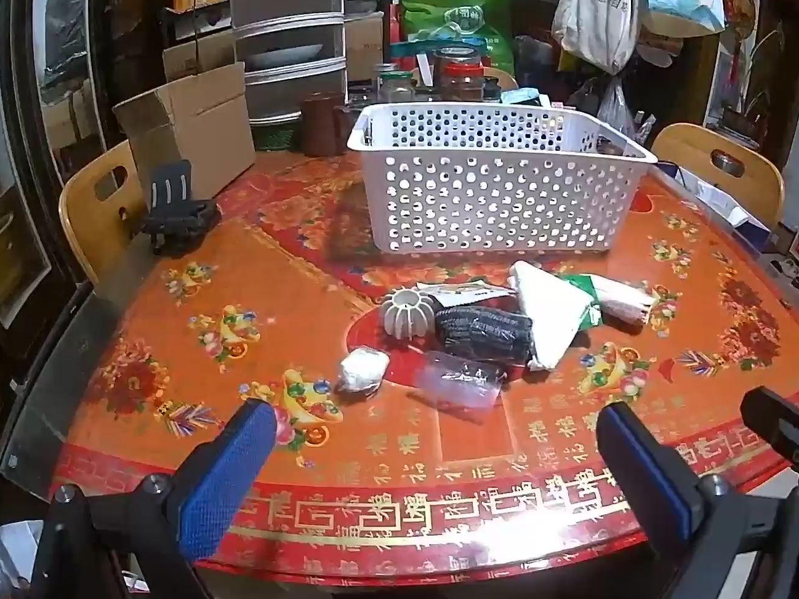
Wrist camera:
1. Would a sleeve tailored to the ribbed grey pumpkin-shaped ornament at (406, 317) be too loose on the white perforated basket at (496, 192)?
No.
2. In a largest-first ranking, would it be wrong to place the dark wrapped roll at (482, 332) ahead of the white perforated basket at (496, 192)?
Yes.
3. Would shoving the black stand at (179, 210) leftward bring it closer to the middle of the picture?
No.
